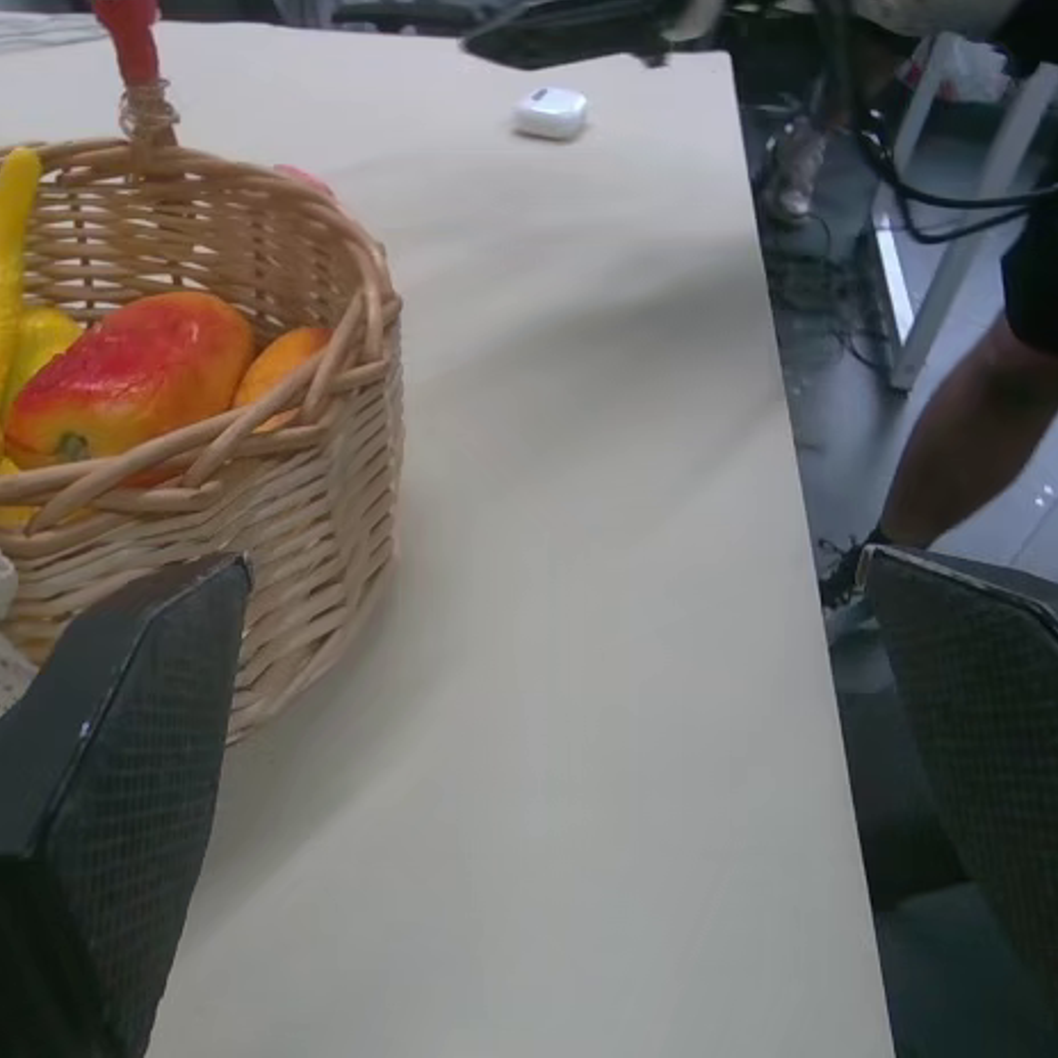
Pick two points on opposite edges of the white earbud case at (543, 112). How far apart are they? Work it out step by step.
Physical span ≈ 5.2 cm
Endpoints: (516, 108), (588, 120)
Span in pixels = √((588 − 516)² + (120 − 108)²) = 73 px
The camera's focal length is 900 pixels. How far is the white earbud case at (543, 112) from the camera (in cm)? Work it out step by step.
Depth = focal length × physical span ÷ span in pixels = 900 × 5.2 ÷ 73 = 64.1 cm
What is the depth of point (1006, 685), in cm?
7.6
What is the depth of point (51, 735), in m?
0.063
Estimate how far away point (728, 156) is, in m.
0.627
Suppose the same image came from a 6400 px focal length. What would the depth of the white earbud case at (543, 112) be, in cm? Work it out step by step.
Depth = focal length × physical span ÷ span in pixels = 6400 × 5.2 ÷ 73 = 455.9 cm
